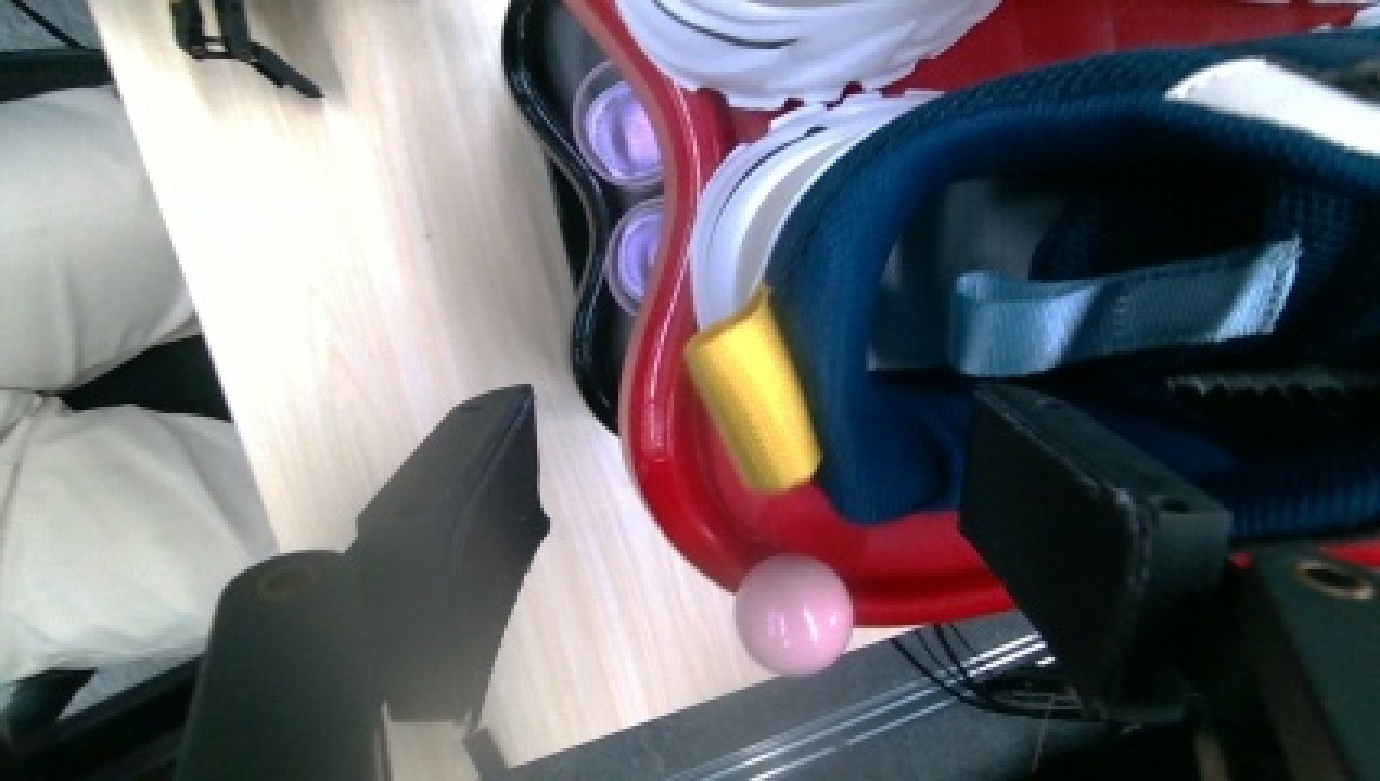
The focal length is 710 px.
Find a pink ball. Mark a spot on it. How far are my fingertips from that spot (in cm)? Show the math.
Where the fingertips would meet: at (744, 431), depth ≈ 11.2 cm
Pink ball: at (792, 613), depth ≈ 17.6 cm
Forward = object depth - fingertip depth = 17.6 - 11.2 = 6.4 cm
Right of the fingertips ≈ 1.7 cm
Down from the fingertips ≈ 4.9 cm
Total distance = √(forward² + right² + down²) = √(6.4² + 1.7² + 4.9²) = 8.2 cm
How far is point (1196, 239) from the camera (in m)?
0.12
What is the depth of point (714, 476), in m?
0.20
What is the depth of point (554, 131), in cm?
37.0
